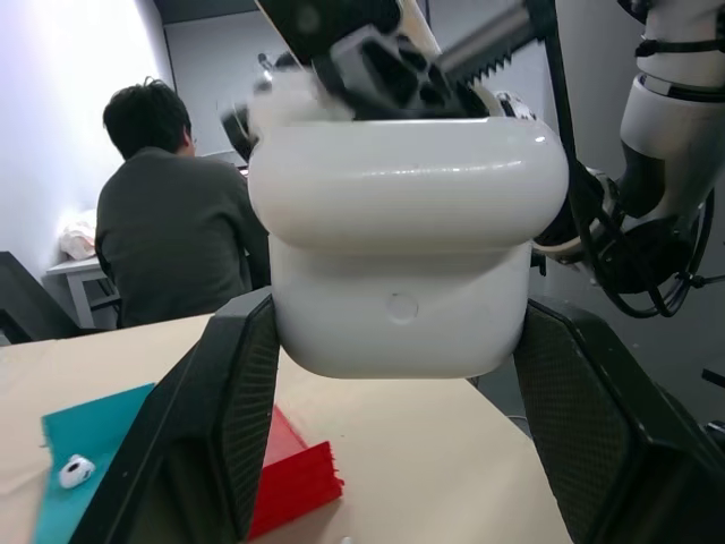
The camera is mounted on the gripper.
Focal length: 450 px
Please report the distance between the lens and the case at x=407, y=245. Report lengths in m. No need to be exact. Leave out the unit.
0.07
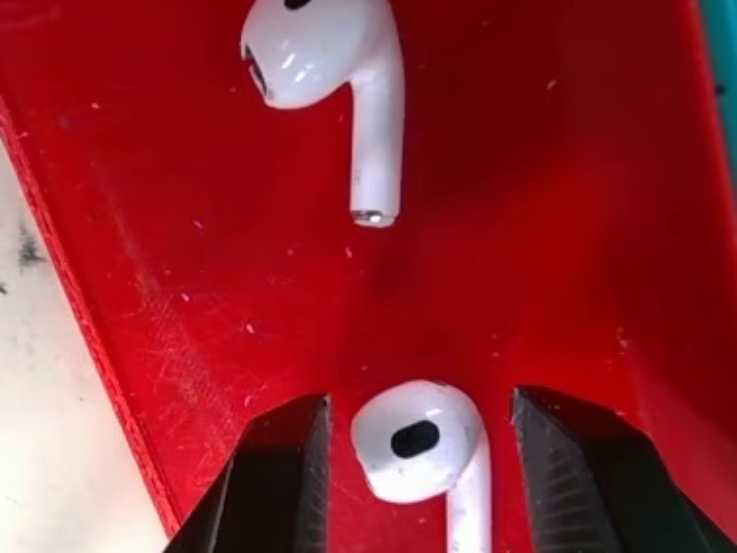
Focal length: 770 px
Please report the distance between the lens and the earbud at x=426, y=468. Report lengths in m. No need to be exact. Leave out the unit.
0.10
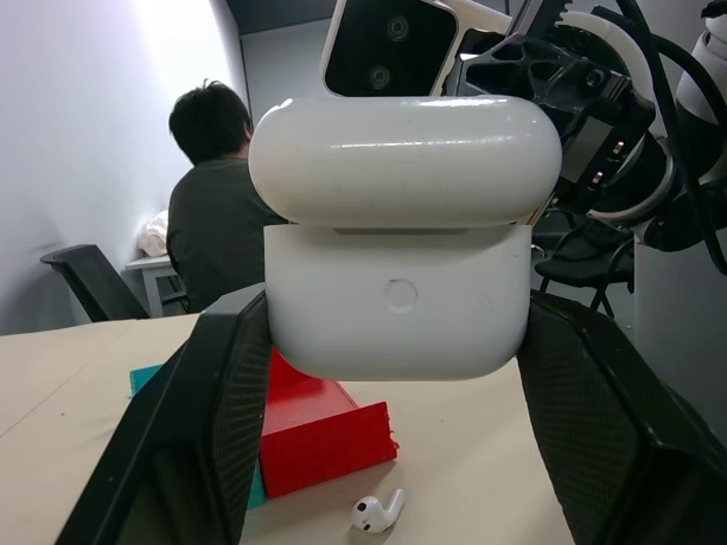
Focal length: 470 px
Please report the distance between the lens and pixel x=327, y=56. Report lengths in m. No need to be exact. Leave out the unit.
0.18
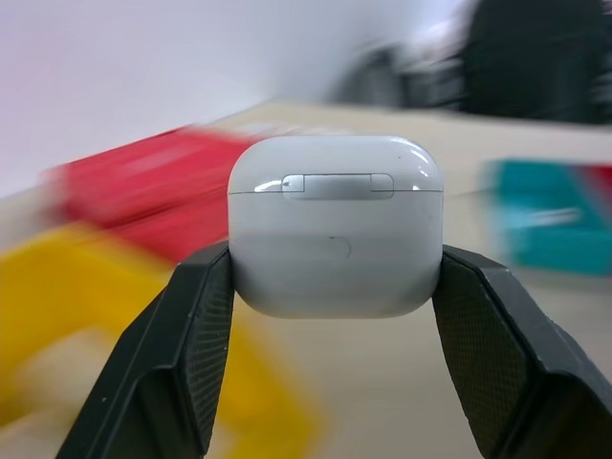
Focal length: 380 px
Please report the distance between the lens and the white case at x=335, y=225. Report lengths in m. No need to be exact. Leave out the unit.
0.08
